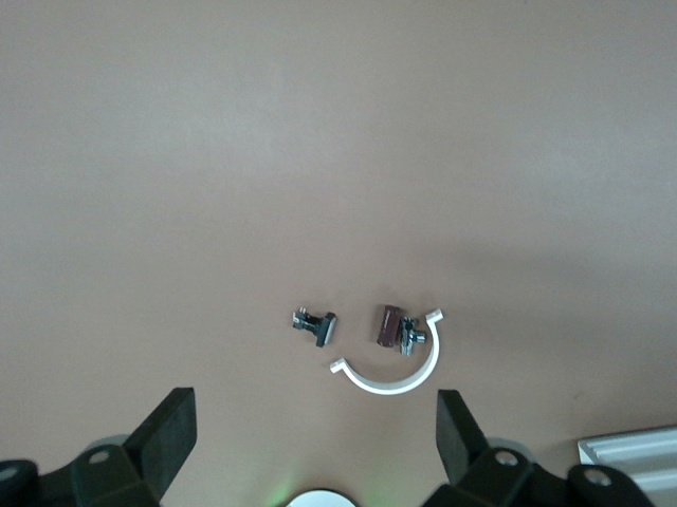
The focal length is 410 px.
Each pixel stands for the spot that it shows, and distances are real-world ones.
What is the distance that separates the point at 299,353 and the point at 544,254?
416 mm

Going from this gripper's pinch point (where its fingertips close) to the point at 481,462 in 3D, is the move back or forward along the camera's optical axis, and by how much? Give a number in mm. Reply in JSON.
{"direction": "back", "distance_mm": 57}

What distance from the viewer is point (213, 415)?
70.6 centimetres

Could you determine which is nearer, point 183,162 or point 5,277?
point 183,162

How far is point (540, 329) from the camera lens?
0.65 m

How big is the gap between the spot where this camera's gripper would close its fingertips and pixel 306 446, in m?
0.61

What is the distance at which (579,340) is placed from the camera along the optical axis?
0.65 meters

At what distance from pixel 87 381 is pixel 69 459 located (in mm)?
163

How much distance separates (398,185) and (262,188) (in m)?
0.21

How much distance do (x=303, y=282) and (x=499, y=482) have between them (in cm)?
56.7

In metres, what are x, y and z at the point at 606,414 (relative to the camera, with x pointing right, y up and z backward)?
(0.434, -0.257, -0.665)

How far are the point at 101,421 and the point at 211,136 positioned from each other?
53.8 centimetres

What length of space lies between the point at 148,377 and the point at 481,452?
0.71 m

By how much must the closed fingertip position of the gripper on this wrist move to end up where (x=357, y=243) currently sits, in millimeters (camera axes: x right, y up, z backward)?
(34, 85, -474)

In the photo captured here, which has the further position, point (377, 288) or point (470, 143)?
point (377, 288)

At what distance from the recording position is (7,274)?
2.234ft

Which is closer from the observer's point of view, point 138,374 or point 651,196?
point 651,196

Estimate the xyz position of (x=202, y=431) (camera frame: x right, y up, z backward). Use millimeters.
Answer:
(-244, -304, -713)

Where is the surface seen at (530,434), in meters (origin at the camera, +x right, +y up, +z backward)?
(0.315, -0.296, -0.680)

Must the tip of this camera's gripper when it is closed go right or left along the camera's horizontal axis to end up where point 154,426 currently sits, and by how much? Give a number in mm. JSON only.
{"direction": "left", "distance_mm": 45}

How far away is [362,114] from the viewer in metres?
0.60

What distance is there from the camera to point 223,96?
609mm

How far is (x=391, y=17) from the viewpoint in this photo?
57.6cm

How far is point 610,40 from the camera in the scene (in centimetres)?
56.5

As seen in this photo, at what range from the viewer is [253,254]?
0.65 metres
